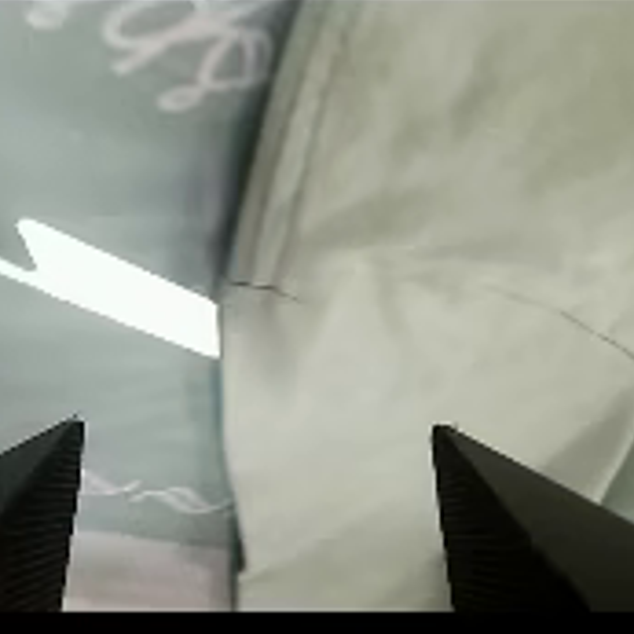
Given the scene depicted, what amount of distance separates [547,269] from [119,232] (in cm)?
12.4

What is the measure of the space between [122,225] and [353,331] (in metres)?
0.077

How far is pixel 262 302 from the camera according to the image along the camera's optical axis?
217 mm

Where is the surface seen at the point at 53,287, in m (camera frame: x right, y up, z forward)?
(-0.058, 0.006, 0.191)

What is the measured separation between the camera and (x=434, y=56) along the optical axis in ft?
0.601

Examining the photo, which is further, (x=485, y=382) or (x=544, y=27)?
(x=485, y=382)

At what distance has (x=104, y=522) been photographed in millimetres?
264

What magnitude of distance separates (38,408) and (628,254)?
0.558 feet

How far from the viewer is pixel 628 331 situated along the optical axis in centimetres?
29.0

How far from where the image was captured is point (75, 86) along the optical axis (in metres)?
0.159

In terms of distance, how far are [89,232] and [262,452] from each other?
0.105m

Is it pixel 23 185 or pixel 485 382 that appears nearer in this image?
pixel 23 185

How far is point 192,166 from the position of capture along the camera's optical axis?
0.180 m

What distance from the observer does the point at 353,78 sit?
0.180 meters

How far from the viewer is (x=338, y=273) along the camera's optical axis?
8.63 inches

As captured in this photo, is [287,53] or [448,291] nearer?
[287,53]

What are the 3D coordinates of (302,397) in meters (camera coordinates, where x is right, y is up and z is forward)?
(-0.004, -0.023, 0.251)

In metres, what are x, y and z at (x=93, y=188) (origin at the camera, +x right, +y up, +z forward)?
(-0.045, 0.026, 0.176)

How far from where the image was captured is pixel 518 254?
0.241m

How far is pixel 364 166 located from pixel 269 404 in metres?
0.081

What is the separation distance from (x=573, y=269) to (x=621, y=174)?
0.107 feet
